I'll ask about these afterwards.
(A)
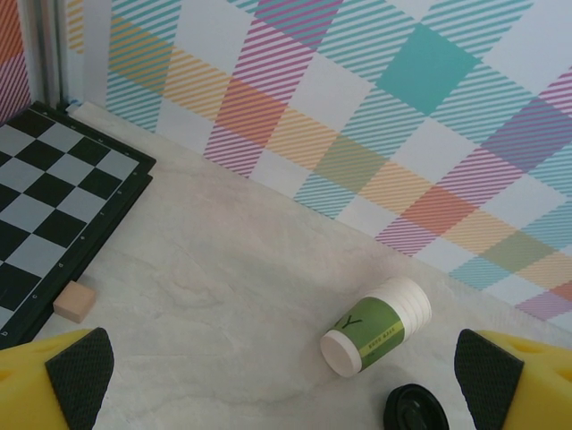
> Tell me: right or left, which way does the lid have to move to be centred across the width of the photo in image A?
left
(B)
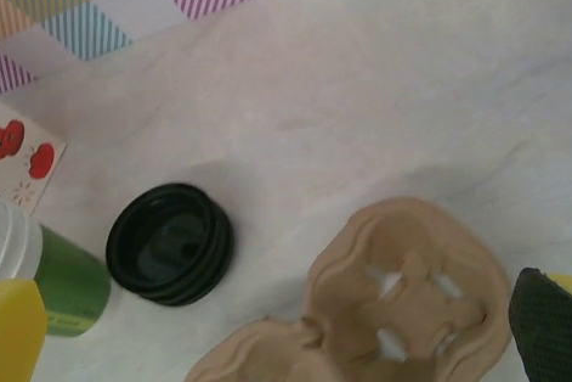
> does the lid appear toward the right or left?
left
